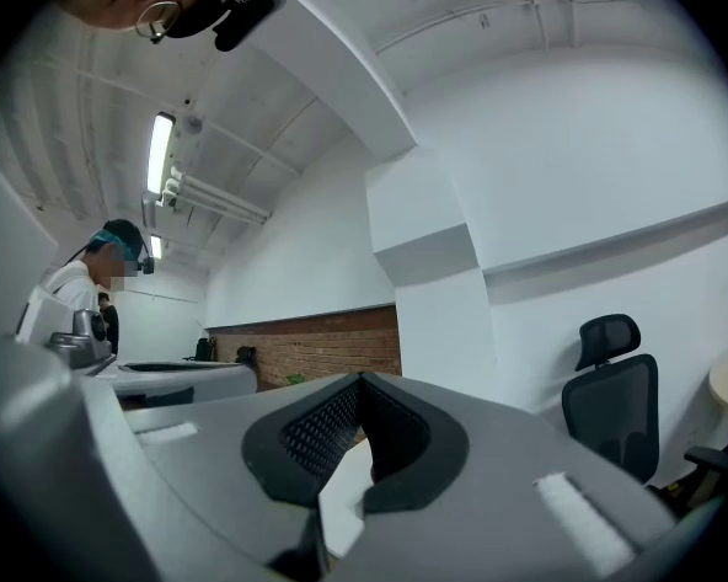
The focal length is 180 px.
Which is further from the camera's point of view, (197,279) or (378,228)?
(197,279)

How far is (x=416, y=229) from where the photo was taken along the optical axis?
720 mm

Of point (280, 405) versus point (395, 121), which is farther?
point (395, 121)

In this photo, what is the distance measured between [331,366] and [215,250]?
13.637ft

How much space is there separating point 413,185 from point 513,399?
43.36 inches

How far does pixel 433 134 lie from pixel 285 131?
4.688 ft

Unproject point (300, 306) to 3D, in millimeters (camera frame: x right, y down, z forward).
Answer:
(-514, 132, 1465)

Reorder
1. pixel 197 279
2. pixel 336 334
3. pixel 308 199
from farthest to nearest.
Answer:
1. pixel 197 279
2. pixel 308 199
3. pixel 336 334

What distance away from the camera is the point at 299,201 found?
5.893 ft

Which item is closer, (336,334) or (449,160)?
(449,160)

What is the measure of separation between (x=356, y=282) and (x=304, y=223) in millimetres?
917

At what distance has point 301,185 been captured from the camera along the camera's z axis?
1841 millimetres

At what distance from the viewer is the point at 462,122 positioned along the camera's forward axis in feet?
2.659

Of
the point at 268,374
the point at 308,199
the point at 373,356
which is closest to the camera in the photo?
the point at 373,356

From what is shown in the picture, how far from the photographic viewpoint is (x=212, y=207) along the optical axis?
5.959 feet

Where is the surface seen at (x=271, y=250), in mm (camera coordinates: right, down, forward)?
(-1080, -466, 1997)

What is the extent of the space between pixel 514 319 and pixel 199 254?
570.0 cm

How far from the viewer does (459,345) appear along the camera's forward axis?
0.698 meters

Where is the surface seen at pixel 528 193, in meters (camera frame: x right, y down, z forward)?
(0.732, -0.425, 0.602)

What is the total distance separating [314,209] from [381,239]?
1.065 meters

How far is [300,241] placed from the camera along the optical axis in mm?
1620

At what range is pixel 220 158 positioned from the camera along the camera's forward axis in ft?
5.379

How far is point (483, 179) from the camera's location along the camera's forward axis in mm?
731
